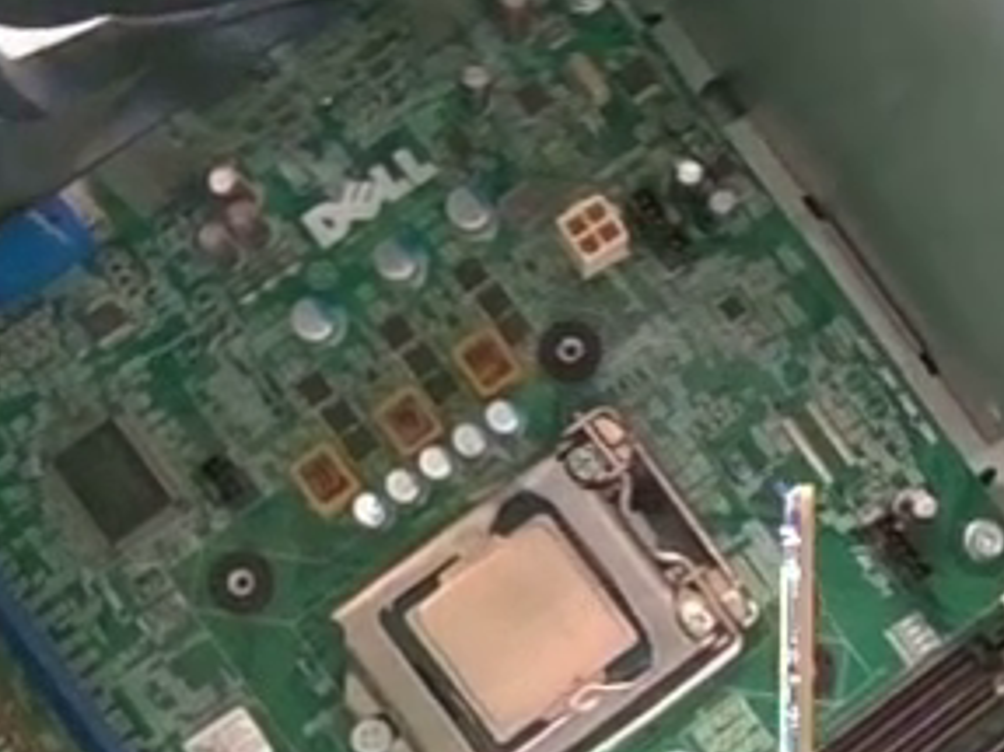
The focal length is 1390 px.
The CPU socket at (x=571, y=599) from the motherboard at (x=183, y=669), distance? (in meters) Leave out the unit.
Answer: 0.073
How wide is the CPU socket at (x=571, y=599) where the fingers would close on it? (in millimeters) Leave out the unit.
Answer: 48
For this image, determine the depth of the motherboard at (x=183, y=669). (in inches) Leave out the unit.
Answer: 10.1
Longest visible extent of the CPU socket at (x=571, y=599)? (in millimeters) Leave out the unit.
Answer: 68
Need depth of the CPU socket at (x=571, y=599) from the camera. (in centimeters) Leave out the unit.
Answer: 25.9
